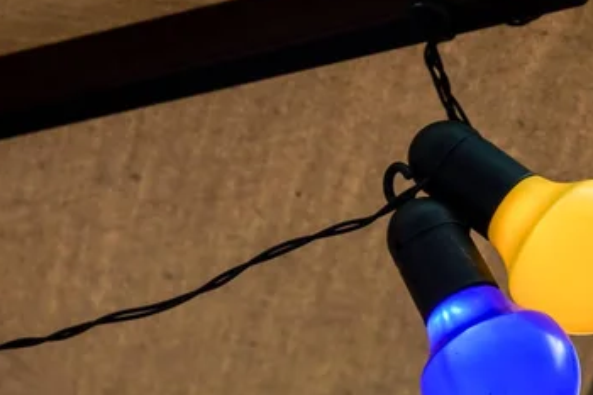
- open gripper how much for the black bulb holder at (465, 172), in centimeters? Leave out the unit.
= 2.6
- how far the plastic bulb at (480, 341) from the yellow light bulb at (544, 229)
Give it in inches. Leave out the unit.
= 1.6
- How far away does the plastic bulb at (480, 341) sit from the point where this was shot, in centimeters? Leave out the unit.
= 52.1
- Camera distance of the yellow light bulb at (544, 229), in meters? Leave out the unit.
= 0.524
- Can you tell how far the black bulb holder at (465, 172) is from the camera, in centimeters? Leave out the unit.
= 57.9
